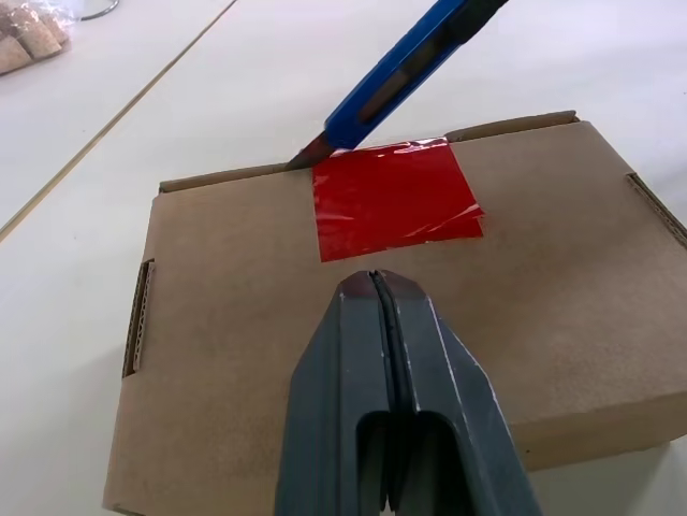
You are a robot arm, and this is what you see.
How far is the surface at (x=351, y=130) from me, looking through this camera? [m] 0.135 m
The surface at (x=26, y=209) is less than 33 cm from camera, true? yep
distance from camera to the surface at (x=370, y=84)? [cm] 12.7 cm
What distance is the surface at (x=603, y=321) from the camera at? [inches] 3.8 in
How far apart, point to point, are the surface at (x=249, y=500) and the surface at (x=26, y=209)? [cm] 23.6 cm
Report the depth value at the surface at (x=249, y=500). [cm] 8.0 cm
